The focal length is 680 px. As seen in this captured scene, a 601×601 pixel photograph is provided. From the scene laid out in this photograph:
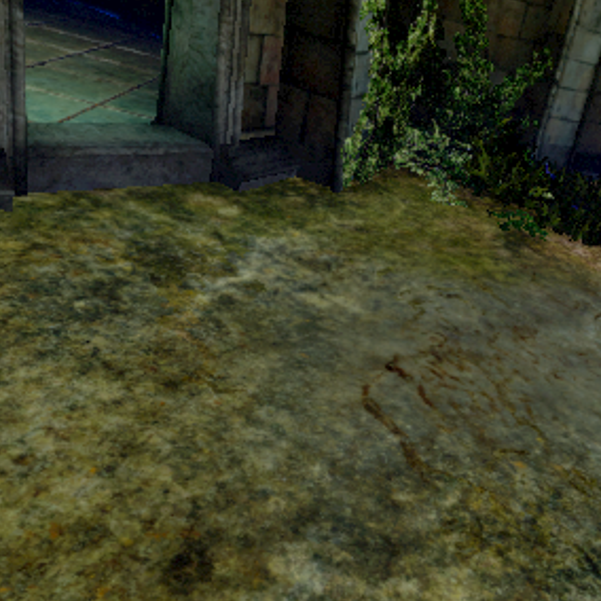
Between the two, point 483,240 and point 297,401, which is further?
point 483,240

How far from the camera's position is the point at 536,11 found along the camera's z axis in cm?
864

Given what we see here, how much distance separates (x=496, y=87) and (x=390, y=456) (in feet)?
22.3

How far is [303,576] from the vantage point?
2.42 m

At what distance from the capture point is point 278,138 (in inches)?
272

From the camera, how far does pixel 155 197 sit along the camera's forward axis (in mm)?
5823

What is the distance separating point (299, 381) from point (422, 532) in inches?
44.8

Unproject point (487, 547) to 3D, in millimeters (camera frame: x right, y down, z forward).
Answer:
(775, 1014, 2660)

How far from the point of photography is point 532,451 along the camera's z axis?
10.8 feet

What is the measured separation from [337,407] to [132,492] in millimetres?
1102

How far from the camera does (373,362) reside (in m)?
3.83

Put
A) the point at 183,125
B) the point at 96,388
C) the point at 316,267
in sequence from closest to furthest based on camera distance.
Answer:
1. the point at 96,388
2. the point at 316,267
3. the point at 183,125

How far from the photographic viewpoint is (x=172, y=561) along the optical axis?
2.41 meters

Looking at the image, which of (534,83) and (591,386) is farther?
(534,83)

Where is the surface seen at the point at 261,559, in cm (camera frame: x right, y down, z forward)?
(-12, 94, 246)

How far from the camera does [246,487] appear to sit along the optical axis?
2.78 meters

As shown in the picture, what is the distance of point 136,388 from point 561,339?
2.84 metres

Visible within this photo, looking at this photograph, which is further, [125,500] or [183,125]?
[183,125]

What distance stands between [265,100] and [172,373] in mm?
3984

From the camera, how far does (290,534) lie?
2.59m

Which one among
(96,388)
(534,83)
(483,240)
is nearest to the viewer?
(96,388)

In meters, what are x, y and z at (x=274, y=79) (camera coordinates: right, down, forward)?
(-0.20, -2.11, 6.69)

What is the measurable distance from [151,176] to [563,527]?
446 cm
